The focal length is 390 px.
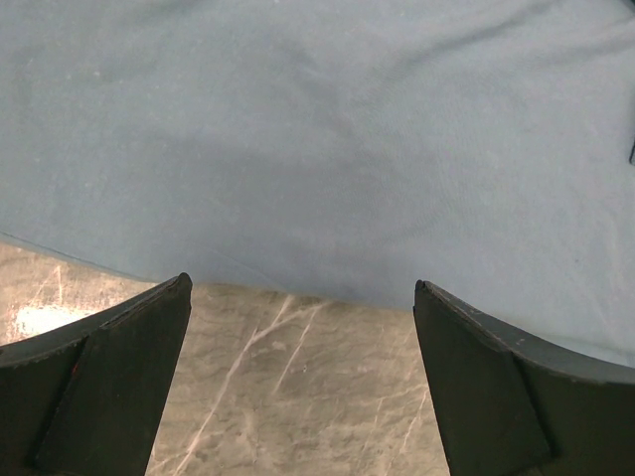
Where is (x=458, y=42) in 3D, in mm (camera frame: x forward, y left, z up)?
(268, -98, 135)

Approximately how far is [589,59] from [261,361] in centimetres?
33.4

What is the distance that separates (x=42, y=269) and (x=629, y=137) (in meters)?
0.430

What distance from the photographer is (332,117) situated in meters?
0.244

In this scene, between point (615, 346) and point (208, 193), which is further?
point (615, 346)

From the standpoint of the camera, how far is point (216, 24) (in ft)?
0.726

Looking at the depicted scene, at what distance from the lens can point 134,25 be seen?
8.24 inches

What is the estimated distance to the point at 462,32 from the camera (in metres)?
0.268

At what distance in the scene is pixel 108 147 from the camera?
20.8cm

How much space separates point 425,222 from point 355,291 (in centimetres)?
6.9

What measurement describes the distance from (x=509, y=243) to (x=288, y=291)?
0.556 ft

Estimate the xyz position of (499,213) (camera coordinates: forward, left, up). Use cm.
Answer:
(28.4, -13.3, 1.8)

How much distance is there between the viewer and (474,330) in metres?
0.094

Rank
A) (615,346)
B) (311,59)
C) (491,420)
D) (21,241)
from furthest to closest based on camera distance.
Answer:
(615,346) > (311,59) > (21,241) > (491,420)

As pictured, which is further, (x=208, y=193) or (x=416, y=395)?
(x=416, y=395)

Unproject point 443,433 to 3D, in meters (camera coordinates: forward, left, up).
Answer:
(0.114, -0.037, -0.058)

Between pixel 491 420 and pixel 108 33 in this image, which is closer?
pixel 491 420

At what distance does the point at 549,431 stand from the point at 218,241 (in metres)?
0.192

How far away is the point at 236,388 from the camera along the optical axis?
234 mm

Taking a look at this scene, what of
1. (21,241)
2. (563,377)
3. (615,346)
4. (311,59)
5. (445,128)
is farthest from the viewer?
(615,346)

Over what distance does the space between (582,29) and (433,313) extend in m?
0.304

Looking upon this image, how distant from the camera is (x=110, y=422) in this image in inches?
3.66

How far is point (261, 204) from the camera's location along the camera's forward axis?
0.233 meters
